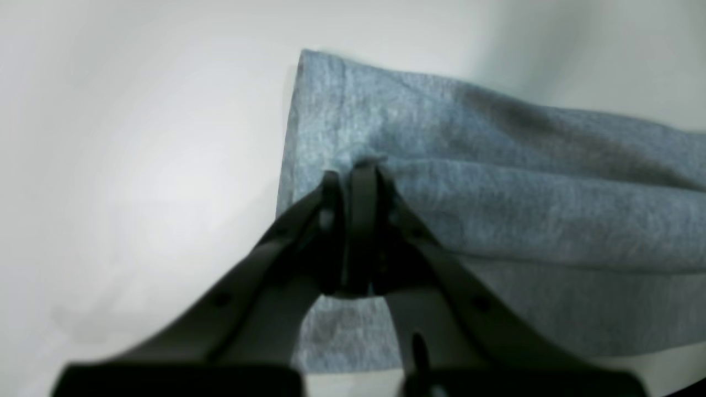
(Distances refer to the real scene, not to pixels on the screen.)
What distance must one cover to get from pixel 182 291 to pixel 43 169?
4.08 inches

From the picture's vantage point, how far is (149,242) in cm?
18.2

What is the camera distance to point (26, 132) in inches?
6.43

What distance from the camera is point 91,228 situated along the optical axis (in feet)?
0.580

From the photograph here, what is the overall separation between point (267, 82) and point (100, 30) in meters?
0.092

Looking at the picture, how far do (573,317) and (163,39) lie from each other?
0.280m

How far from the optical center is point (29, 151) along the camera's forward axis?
0.542 feet

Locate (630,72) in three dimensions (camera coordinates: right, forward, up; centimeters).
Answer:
(17.6, 19.2, 8.4)

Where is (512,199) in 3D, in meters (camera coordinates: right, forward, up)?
(0.077, 0.151, 0.001)

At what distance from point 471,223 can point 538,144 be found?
0.240 feet

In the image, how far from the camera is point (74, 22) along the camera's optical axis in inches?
6.21

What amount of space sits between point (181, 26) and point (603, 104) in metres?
0.260

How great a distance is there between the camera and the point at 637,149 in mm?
181

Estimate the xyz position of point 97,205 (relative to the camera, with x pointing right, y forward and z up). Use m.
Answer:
(-0.154, 0.175, -0.003)

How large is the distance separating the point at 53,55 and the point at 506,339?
24.3cm

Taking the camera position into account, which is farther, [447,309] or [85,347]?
[85,347]

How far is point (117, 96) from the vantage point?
0.166 meters

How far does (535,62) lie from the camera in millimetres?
186

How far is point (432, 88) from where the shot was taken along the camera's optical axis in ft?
0.562

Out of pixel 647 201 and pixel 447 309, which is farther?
pixel 647 201
